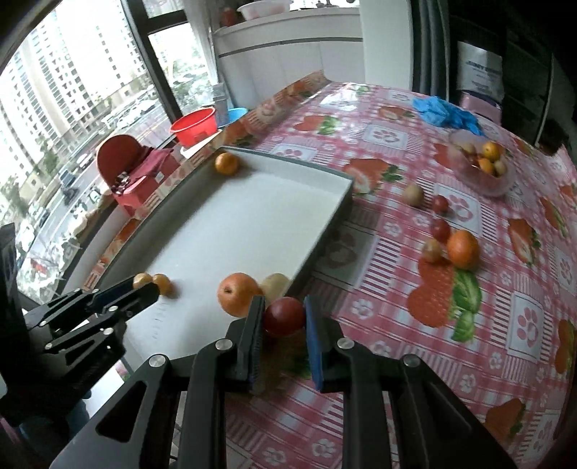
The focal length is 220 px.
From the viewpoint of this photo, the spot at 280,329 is 0.11 m away.
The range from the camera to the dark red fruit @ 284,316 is 0.11 m.
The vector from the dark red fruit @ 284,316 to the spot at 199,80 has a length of 2.13 m.
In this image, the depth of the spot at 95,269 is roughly 0.23 m.
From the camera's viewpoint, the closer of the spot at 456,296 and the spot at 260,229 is the spot at 456,296.
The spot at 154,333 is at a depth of 0.19 m.
